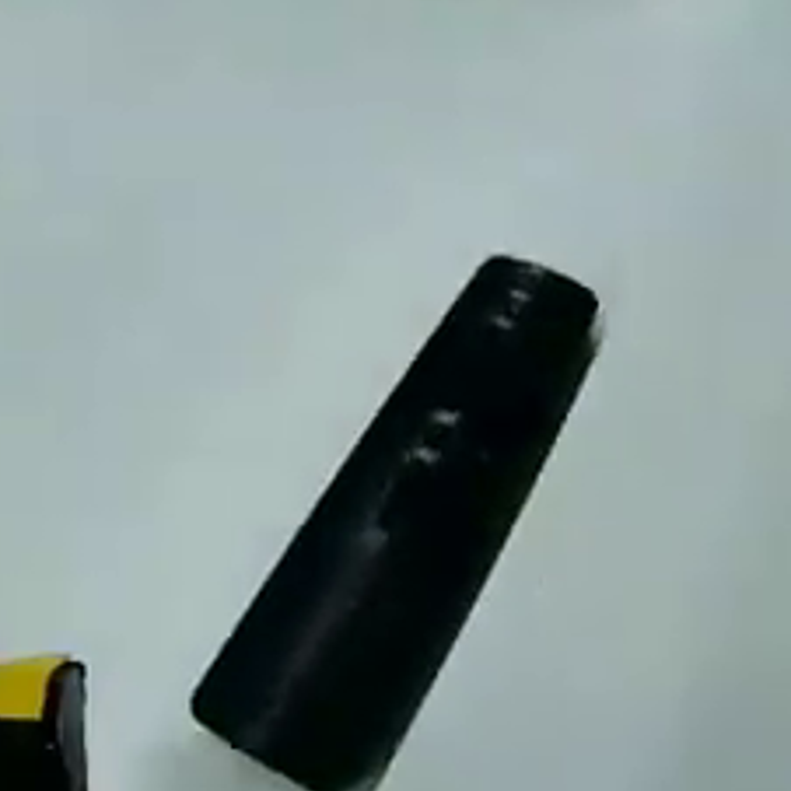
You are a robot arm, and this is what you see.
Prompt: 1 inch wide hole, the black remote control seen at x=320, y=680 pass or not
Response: Nope

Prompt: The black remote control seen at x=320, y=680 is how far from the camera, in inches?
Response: 5.2 inches

